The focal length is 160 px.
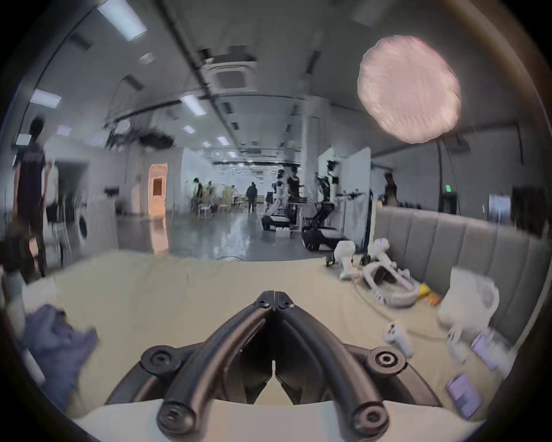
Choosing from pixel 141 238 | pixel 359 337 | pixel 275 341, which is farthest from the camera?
pixel 141 238

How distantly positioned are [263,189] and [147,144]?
5486 mm

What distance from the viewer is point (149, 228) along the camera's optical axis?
366.0 centimetres

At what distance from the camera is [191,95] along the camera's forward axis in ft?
9.514

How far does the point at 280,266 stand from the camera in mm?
897

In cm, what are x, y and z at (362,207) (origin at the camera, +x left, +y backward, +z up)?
(-148.6, -254.3, 22.9)

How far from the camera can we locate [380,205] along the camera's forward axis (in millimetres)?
953

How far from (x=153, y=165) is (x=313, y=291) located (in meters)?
8.132

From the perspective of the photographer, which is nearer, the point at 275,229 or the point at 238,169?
the point at 275,229

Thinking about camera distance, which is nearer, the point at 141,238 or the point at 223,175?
the point at 141,238

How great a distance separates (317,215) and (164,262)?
234.0cm

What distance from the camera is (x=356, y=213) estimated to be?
9.140 ft

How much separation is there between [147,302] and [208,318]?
26.2cm

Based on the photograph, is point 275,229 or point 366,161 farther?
point 275,229

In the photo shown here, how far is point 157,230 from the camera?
11.580 ft

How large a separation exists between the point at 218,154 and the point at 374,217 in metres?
7.199

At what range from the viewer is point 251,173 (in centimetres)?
683.9

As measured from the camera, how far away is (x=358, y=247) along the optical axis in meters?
2.605

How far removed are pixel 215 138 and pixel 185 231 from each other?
495.4 cm

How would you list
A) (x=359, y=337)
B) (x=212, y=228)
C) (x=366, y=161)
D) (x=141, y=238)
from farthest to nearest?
(x=212, y=228), (x=141, y=238), (x=366, y=161), (x=359, y=337)

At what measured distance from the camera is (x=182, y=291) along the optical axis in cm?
55.5

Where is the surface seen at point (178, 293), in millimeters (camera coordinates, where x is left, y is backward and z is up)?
(389, -534, -287)

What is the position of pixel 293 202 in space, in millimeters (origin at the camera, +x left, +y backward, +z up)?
(-437, -3978, 456)
